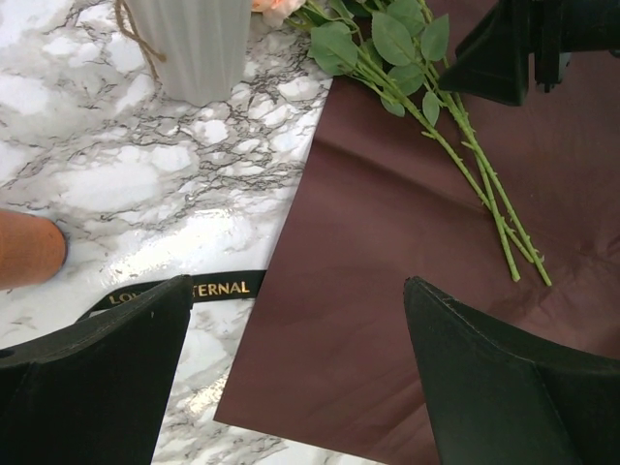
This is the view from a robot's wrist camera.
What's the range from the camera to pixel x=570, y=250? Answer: 422 mm.
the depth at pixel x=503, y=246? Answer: 397 mm.
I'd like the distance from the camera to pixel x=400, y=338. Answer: 374 mm.
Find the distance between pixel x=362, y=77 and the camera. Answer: 363 mm.
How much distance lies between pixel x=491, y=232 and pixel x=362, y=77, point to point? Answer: 209 mm.
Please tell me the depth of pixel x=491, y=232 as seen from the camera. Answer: 401 mm.
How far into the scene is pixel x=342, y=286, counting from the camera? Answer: 360 mm.
